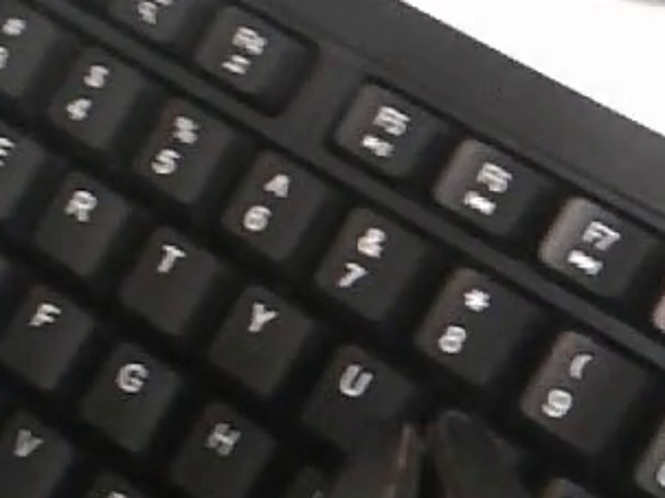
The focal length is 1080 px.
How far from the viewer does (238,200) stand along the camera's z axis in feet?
0.58

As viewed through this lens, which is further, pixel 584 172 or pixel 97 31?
pixel 97 31

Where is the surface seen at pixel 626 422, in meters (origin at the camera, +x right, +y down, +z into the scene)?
(0.042, 0.025, 0.152)

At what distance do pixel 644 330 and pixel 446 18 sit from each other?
0.230 ft

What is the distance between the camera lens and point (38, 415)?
0.605ft

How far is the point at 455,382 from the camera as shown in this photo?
0.16 meters

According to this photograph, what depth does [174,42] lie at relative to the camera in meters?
0.18

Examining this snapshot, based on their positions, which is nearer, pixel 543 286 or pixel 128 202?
pixel 543 286

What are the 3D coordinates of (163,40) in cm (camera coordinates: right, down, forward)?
(-2.8, -3.5, 18.3)

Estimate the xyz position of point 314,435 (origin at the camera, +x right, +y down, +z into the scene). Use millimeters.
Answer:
(-3, 29, 168)

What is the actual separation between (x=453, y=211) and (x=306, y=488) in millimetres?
48

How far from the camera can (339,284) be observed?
168 millimetres

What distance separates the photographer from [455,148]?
16.7 cm

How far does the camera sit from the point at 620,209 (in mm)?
159

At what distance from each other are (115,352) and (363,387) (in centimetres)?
4.3

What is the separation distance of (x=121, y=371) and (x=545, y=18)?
0.09m

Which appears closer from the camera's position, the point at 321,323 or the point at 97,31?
the point at 321,323

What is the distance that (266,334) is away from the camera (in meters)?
0.17

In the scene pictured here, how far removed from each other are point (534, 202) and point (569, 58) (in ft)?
0.12

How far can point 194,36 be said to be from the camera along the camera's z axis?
0.601 feet
